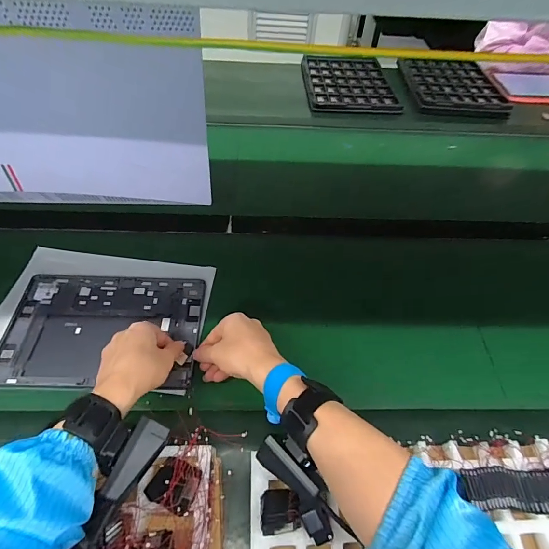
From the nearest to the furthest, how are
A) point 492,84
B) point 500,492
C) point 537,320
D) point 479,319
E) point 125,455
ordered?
1. point 125,455
2. point 500,492
3. point 537,320
4. point 479,319
5. point 492,84

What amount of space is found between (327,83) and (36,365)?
0.905 metres

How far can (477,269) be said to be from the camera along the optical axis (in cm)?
73.3

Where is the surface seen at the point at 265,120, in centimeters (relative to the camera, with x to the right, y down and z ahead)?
(-2.0, -35.2, 82.5)

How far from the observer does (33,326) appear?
492 mm

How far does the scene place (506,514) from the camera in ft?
1.179

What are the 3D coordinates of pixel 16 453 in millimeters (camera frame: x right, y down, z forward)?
(-186, 129, 259)

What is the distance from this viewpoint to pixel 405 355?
610 mm

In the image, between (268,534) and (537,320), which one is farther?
(537,320)

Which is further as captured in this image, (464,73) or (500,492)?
(464,73)

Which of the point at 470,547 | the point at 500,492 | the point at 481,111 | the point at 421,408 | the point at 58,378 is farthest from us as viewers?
the point at 481,111

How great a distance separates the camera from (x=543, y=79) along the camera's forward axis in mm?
1075

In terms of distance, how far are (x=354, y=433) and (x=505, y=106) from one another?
916 mm

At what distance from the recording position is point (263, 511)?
34.6 centimetres

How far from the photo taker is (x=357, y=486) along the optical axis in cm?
27.2

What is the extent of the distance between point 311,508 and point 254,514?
5.8cm

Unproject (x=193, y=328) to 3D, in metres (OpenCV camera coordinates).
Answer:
(-0.113, 0.075, 0.502)

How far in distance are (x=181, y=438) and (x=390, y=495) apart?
220mm

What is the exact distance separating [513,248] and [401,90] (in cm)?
49.8

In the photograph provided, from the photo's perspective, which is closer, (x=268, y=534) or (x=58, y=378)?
(x=268, y=534)

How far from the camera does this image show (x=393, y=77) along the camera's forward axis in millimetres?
971

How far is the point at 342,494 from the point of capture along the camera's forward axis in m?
0.284

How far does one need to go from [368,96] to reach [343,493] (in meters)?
0.896
